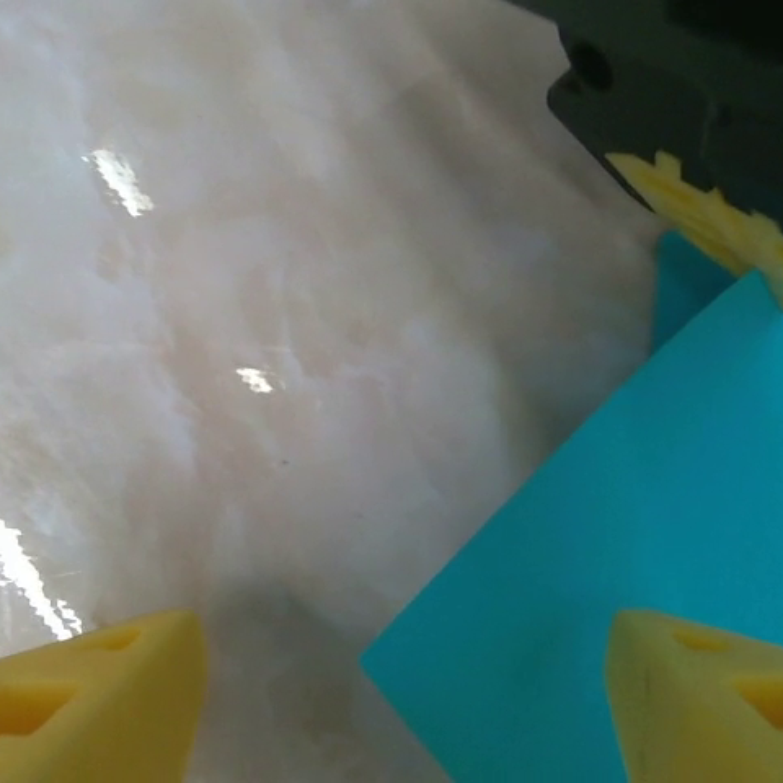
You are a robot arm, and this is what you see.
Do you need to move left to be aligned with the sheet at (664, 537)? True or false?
False.
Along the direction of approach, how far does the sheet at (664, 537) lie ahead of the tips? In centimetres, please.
The sheet at (664, 537) is 3 centimeters ahead.
